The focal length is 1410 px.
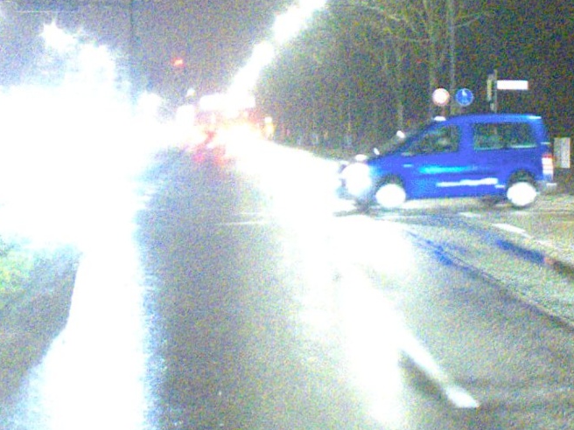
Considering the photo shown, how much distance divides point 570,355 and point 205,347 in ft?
8.65

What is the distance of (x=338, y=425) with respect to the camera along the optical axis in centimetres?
772

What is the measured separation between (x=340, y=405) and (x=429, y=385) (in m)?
0.90

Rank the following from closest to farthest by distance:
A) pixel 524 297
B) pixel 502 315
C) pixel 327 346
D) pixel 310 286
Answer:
pixel 327 346
pixel 502 315
pixel 524 297
pixel 310 286

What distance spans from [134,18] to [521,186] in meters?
20.7

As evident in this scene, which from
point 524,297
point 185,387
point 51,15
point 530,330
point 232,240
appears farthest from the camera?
point 51,15

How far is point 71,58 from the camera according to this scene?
137 feet

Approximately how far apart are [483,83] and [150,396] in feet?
149

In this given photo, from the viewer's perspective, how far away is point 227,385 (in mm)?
8828

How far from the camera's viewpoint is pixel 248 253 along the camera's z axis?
17941 mm

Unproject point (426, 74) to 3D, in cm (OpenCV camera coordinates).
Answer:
(525, -504, 5305)

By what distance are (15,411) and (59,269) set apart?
7307mm

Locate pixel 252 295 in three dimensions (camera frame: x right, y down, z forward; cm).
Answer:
(-34, 74, 1370)

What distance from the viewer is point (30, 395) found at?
850 centimetres

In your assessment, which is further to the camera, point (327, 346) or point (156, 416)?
point (327, 346)

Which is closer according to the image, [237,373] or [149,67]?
[237,373]

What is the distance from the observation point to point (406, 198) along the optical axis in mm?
27114

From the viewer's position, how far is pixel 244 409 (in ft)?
26.5

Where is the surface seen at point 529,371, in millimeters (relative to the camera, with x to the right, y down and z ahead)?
(1637, 1004, 9639)

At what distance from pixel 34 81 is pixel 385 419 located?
3486 centimetres

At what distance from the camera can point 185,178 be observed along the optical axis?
4230cm

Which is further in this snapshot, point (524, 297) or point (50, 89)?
point (50, 89)

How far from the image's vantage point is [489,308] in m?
13.1
